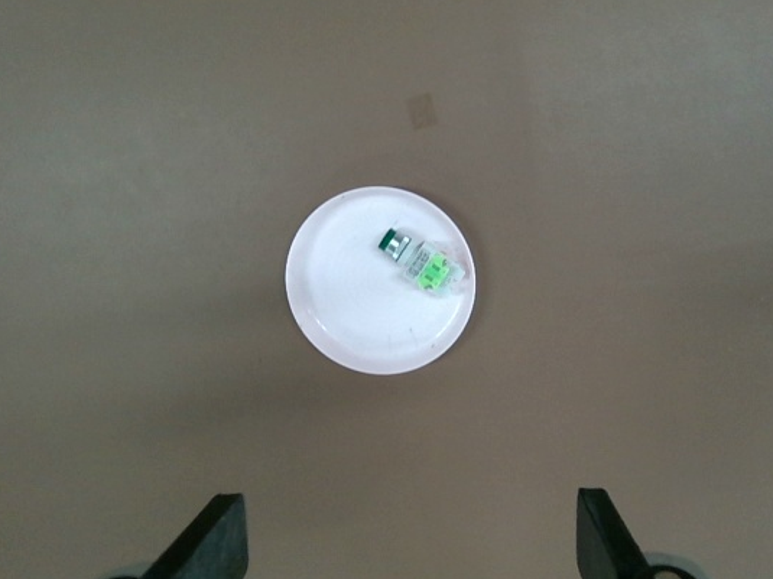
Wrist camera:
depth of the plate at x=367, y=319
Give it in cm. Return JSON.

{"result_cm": 57}

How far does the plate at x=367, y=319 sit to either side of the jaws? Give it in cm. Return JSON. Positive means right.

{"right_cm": -7}

